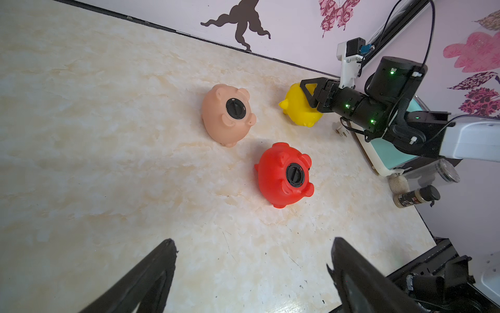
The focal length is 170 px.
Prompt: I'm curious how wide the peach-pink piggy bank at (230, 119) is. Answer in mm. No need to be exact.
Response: About 100 millimeters.

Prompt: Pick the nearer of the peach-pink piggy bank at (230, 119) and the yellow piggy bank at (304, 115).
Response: The peach-pink piggy bank.

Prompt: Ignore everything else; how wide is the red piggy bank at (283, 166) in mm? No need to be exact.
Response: About 113 millimeters.

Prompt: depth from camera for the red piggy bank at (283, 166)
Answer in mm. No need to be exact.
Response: About 319 millimeters.

